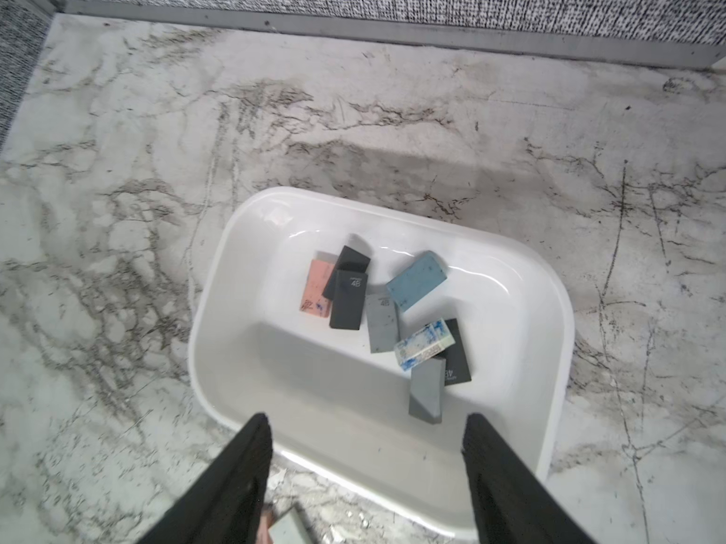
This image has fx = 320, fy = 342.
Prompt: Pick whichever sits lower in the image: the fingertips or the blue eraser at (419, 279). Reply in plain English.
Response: The fingertips are lower in the image.

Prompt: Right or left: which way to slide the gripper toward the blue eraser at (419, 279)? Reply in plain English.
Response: Hmm, right.

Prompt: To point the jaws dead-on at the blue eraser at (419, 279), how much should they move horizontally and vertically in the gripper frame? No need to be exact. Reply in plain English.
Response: Move the gripper 39 millimeters to the right and 40 millimeters down.

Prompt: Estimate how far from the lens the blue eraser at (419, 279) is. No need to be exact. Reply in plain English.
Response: It's roughly 252 millimeters from the lens.

